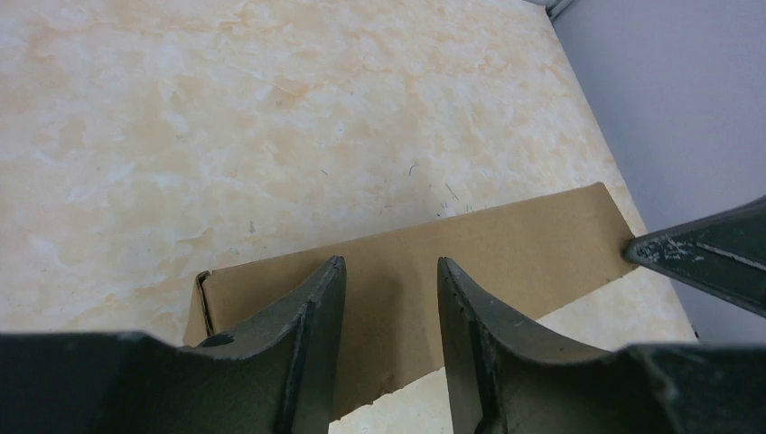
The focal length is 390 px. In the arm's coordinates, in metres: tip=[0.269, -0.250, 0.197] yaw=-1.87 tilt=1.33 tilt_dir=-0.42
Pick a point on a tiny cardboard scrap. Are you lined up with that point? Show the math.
Tiny cardboard scrap: pixel (538, 246)
Spot straight below the gripper: (376, 275)
Gap right in the image ≈ 0.097 m
Gap up in the image ≈ 0.029 m
Image right, in the arm's axes = (cos(yaw), sin(yaw)) = (cos(-1.87), sin(-1.87)) = (-0.295, -0.956)
Image up, in the arm's axes = (-sin(yaw), cos(yaw)) = (0.956, -0.295)
Move = gap right × image right + gap up × image up = 0.097 × (-0.295, -0.956) + 0.029 × (0.956, -0.295) = (-0.001, -0.101) m
New position = tip + move = (0.269, -0.250) + (-0.001, -0.101) = (0.268, -0.351) m
Distance to move = √((-0.001)² + (-0.101)²) = 0.101 m
Lined up (within 0.02 m)? 0.101 ≥ 0.02, so no
